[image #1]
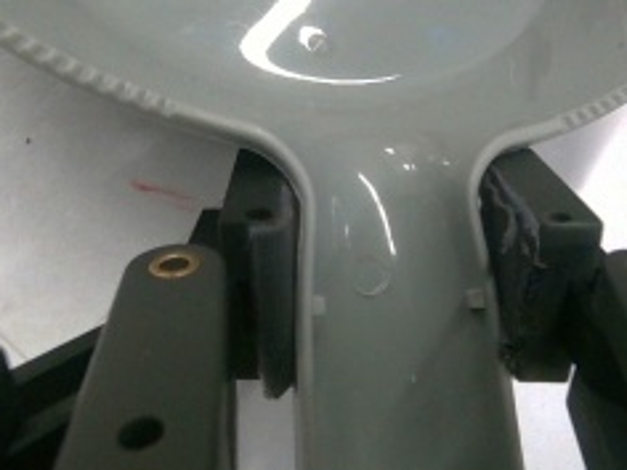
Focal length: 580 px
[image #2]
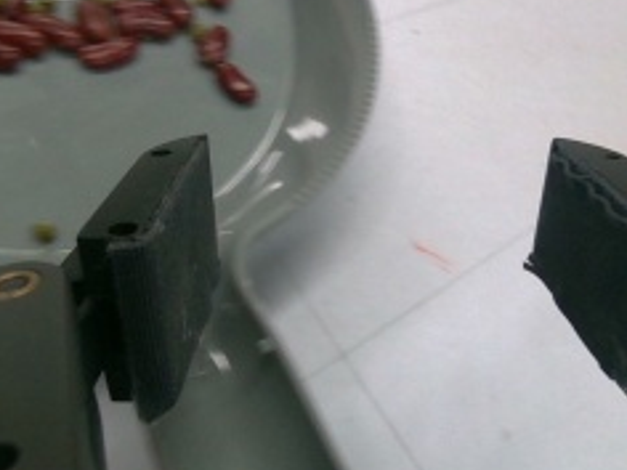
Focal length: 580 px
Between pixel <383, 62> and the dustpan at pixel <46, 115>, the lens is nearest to the dustpan at pixel <46, 115>.
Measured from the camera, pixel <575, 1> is 23.8 cm away.
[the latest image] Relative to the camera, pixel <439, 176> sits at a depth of 18.0 cm.
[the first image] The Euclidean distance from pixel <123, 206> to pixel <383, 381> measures 7.0 cm.
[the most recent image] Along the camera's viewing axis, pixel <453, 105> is 19.6 cm out.
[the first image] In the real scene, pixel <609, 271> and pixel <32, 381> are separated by 7.1 cm, point to point.
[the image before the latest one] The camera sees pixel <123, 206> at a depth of 12.2 cm.
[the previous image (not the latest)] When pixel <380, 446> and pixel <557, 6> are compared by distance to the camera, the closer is pixel <380, 446>.
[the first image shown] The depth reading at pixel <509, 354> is 8.1 cm.
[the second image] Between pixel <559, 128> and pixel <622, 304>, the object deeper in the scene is pixel <559, 128>.
